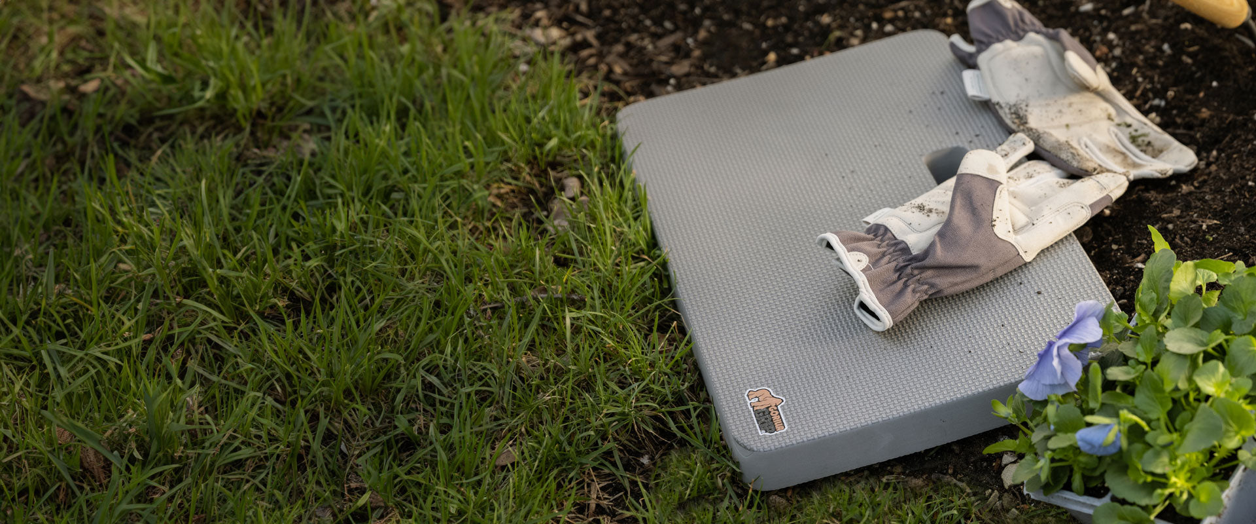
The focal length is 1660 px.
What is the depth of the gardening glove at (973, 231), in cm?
104.9
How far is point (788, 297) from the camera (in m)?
1.09
